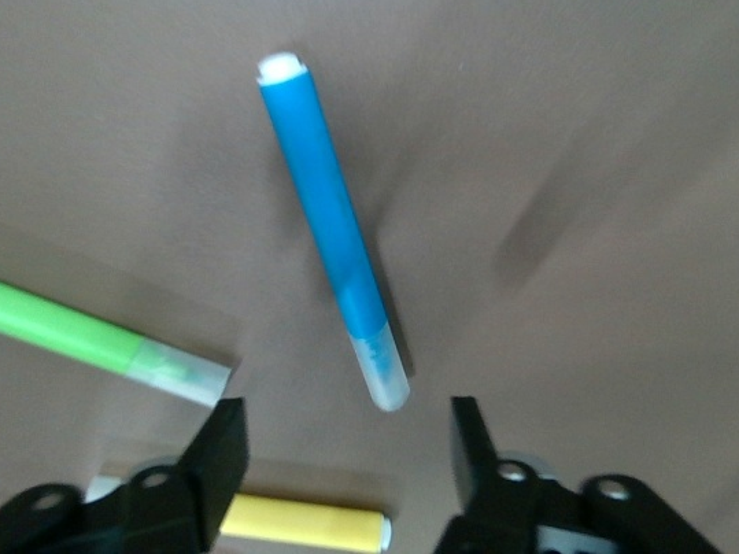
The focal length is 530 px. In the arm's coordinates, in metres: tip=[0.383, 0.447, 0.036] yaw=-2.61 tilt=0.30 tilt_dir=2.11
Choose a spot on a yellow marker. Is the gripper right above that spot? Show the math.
Yellow marker: pixel (262, 519)
Spot straight below the gripper: (351, 359)
Offset right in the image ~ -0.041 m
Offset up in the image ~ -0.086 m
Image right, in the arm's axes = (cos(yaw), sin(yaw)) = (cos(-2.61), sin(-2.61)) = (-0.862, -0.507)
Image up, in the arm's axes = (-sin(yaw), cos(yaw)) = (0.507, -0.862)
Move = offset right * image right + offset up * image up = -0.041 * (-0.862, -0.507) + (-0.086) * (0.507, -0.862) = (-0.008, 0.095) m
New position = tip + move = (0.383, 0.447) + (-0.008, 0.095) = (0.375, 0.542) m
Distance to move = sqrt((-0.008)**2 + 0.095**2) = 0.095 m
Lined up (within 0.02 m)? 0.095 >= 0.02, so no
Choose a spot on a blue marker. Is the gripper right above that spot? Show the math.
Blue marker: pixel (287, 84)
Spot straight below the gripper: (351, 359)
Offset right in the image ~ -0.015 m
Offset up in the image ~ 0.098 m
Image right, in the arm's axes = (cos(yaw), sin(yaw)) = (cos(-2.61), sin(-2.61)) = (-0.862, -0.507)
Image up, in the arm's axes = (-sin(yaw), cos(yaw)) = (0.507, -0.862)
Move = offset right * image right + offset up * image up = -0.015 * (-0.862, -0.507) + 0.098 * (0.507, -0.862) = (0.063, -0.077) m
New position = tip + move = (0.383, 0.447) + (0.063, -0.077) = (0.446, 0.370) m
Distance to move = sqrt(0.063**2 + (-0.077)**2) = 0.099 m
Lined up (within 0.02 m)? 0.099 >= 0.02, so no
